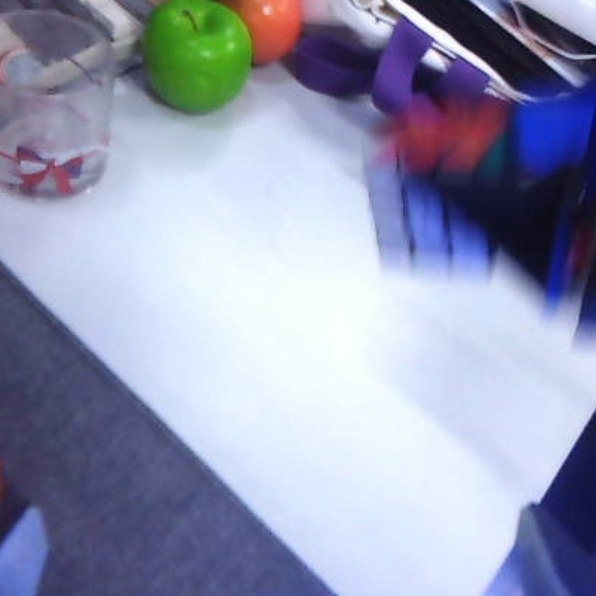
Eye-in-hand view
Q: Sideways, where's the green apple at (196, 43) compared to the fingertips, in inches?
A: 4 in to the left
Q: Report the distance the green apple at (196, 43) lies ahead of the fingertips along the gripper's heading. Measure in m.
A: 0.41 m
